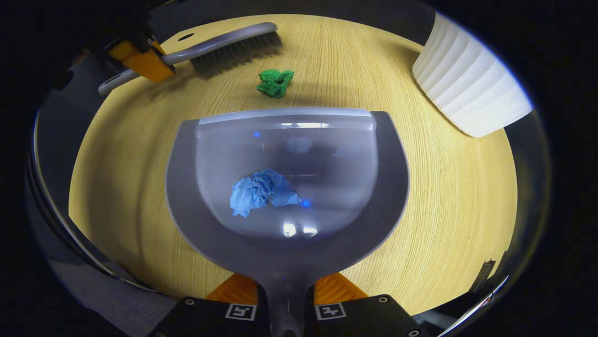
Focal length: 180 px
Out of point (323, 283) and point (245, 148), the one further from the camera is point (245, 148).
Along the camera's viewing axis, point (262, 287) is 84 mm out.
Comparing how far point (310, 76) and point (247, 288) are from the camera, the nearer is point (247, 288).
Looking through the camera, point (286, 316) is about 62 mm away.
